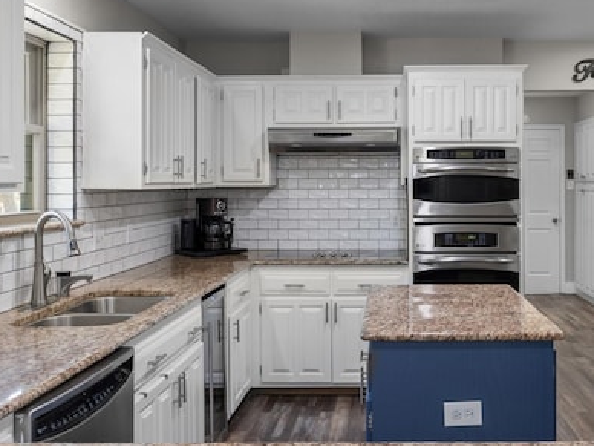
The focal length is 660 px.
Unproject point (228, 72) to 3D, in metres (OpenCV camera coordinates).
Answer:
(-0.53, -1.18, 5.20)

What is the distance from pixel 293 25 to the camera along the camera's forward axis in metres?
4.62

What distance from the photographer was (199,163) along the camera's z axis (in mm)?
4342

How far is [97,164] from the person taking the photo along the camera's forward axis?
343 cm

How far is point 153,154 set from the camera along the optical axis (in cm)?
353

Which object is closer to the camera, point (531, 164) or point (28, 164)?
point (28, 164)

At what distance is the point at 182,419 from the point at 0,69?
1.60 m

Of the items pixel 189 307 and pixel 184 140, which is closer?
pixel 189 307

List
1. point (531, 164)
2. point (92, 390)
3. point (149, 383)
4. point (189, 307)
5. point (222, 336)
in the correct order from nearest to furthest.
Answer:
point (92, 390)
point (149, 383)
point (189, 307)
point (222, 336)
point (531, 164)

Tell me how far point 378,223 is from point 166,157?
74.5 inches

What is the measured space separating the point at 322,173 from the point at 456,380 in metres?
3.00

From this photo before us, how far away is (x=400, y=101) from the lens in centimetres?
457

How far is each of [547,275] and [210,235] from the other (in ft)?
16.4

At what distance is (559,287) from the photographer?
7.97 meters

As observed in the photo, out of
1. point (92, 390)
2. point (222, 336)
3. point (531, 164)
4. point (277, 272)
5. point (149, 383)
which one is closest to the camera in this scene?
point (92, 390)

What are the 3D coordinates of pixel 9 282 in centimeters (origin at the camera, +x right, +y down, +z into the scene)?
(-118, 25, 286)

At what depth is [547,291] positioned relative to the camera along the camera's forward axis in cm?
800

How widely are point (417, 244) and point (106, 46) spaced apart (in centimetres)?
223

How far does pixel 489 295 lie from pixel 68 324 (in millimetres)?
1803

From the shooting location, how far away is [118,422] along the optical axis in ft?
7.29

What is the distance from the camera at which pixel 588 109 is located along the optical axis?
7.29m

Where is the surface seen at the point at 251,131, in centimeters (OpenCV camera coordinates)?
(-32, -66, 474)

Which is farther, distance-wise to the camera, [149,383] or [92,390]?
[149,383]
